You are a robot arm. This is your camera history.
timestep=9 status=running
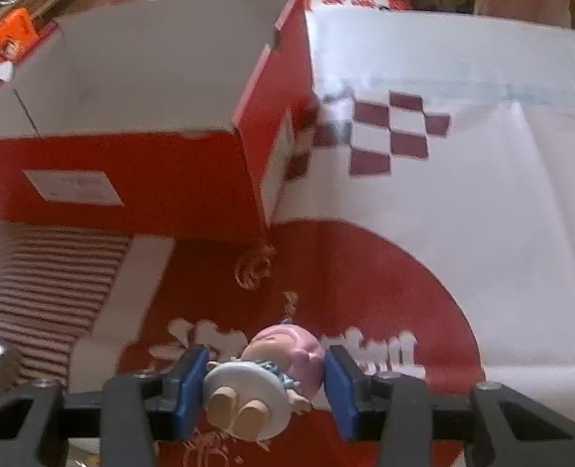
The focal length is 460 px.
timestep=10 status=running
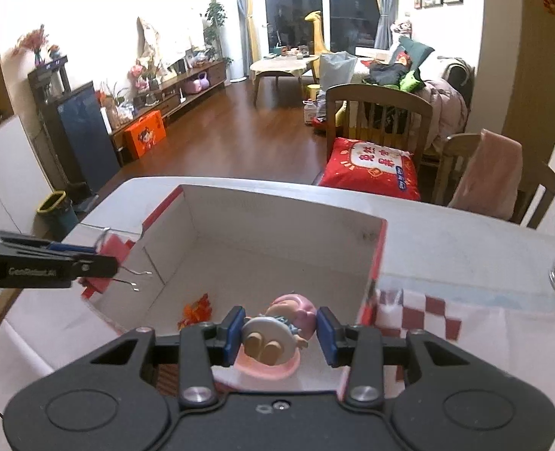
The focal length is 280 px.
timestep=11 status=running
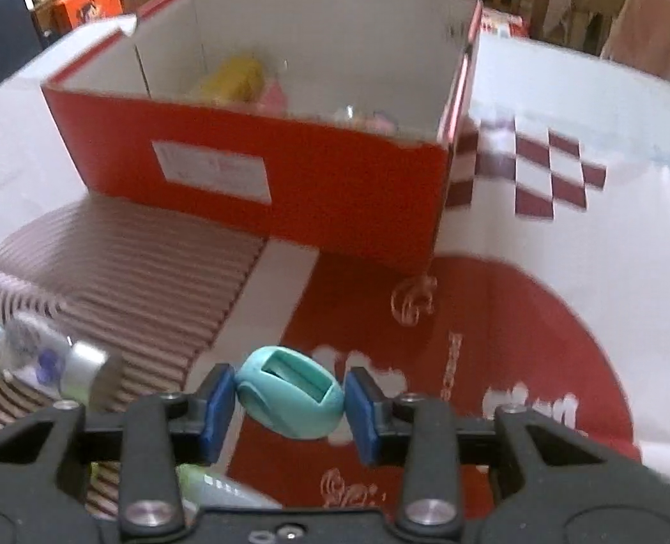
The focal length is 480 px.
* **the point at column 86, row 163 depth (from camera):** 32.6 cm
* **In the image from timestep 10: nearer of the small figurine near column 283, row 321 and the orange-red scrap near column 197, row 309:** the small figurine
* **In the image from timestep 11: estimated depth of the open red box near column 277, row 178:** 26.7 cm
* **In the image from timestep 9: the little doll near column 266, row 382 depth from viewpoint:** 12.2 cm
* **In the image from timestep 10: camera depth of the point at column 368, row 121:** 156.3 cm
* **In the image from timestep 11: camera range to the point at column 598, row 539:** 4.8 cm
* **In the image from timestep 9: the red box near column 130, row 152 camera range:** 26.7 cm
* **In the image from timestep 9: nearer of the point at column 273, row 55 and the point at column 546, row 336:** the point at column 546, row 336
